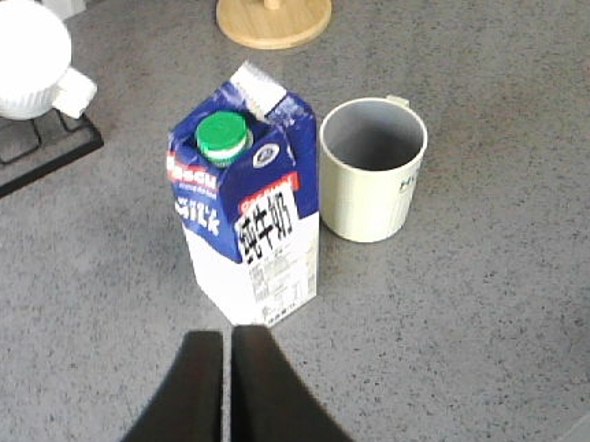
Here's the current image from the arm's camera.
- Do you think the surface at (x=575, y=309) or the surface at (x=323, y=429) is closer to the camera?
= surface at (x=323, y=429)
- I'm trying to figure out how much farther back the surface at (x=425, y=66) is than the milk at (x=247, y=216). Any idea, in inches? Number only. Write n/a for anything that's not in the picture.
= 11.7
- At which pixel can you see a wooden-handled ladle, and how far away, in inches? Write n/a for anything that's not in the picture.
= n/a
